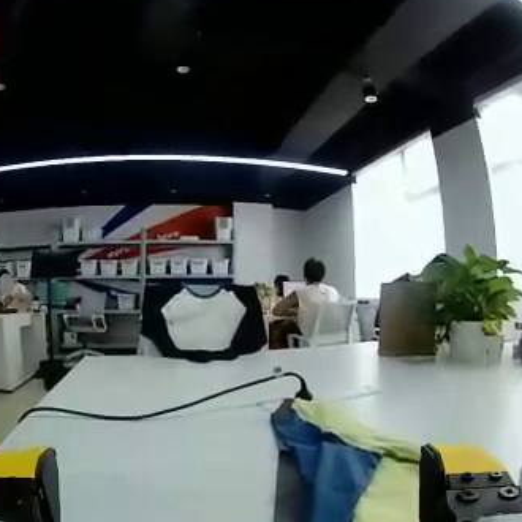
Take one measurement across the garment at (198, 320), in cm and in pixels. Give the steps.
Real size ~ 27.8 cm
Edges: (166, 320), (239, 320)
Size in pixels = 239 - 166 = 73 px
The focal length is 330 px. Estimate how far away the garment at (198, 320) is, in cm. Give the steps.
Distance from the camera = focal length * real size / size in pixels = 330 * 27.8 / 73 = 125.7 cm
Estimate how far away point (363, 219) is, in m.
4.211
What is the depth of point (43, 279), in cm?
337.2
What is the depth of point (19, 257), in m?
4.727
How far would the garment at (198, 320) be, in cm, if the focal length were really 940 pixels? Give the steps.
Distance from the camera = focal length * real size / size in pixels = 940 * 27.8 / 73 = 358.0 cm
